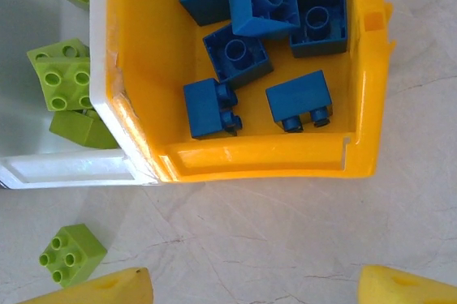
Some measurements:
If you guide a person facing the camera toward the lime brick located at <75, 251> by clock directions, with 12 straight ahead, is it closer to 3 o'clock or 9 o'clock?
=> 3 o'clock
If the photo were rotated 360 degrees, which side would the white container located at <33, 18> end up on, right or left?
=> left
